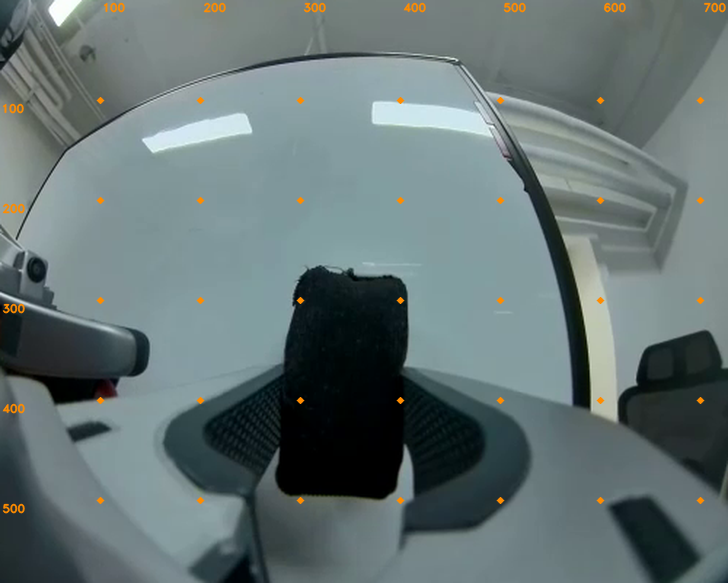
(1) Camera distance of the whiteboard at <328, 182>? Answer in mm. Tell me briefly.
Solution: About 172 millimetres.
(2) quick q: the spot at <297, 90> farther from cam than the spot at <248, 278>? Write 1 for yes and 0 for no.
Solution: 1
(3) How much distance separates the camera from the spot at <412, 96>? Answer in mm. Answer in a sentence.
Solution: I'd estimate 211 millimetres.
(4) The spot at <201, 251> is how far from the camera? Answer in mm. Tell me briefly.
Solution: Close to 154 millimetres.
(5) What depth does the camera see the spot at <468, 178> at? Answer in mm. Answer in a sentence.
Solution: It's roughly 175 millimetres from the lens.
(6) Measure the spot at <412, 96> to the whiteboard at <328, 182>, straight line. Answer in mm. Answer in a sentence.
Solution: They're about 181 millimetres apart.
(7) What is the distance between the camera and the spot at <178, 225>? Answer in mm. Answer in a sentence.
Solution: I'd say 160 millimetres.
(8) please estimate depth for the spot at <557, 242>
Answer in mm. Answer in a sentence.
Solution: I'd estimate 158 millimetres.
